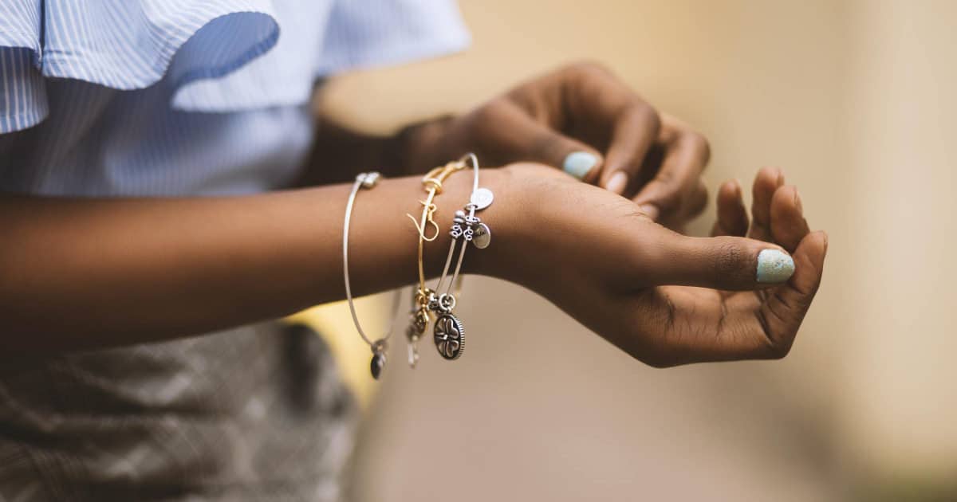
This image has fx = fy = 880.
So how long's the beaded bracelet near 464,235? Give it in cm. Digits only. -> 8.7
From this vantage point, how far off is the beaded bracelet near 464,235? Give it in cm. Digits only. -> 37.9
